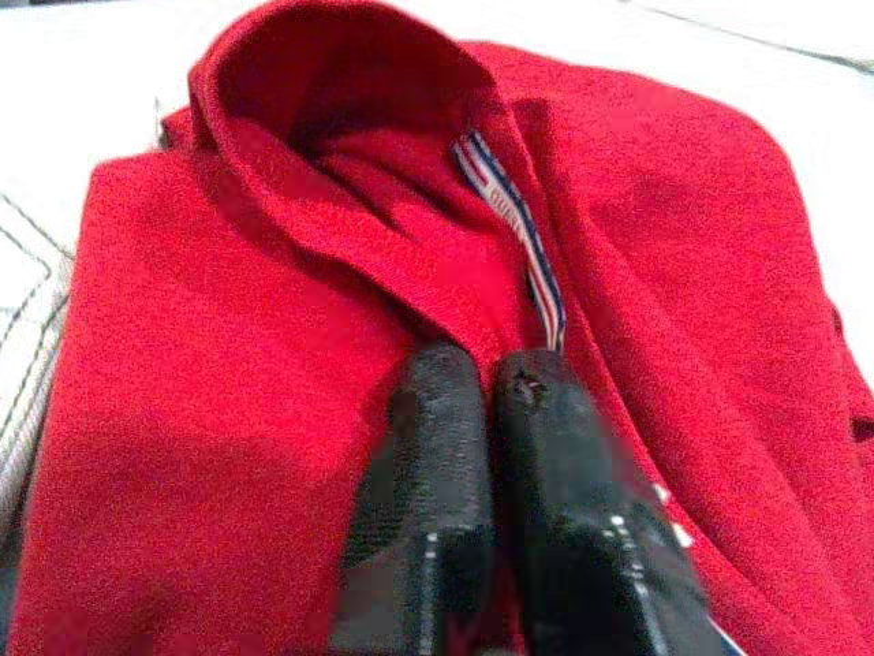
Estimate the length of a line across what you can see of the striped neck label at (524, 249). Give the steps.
Real span ~ 4.9 cm
Endpoints: (468, 132), (565, 334)
Span in the image = sqrt((565 - 468)**2 + (334 - 132)**2) = 224 px
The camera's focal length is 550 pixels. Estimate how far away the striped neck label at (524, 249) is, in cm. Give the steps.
Depth = focal length * real span / span in the image = 550 * 4.9 / 224 = 12.0 cm
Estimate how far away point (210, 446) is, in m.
0.082
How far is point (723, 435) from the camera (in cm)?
9.4
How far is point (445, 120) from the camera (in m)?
0.121
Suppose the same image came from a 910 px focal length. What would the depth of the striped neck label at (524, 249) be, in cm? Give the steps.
Depth = focal length * real span / span in the image = 910 * 4.9 / 224 = 19.9 cm
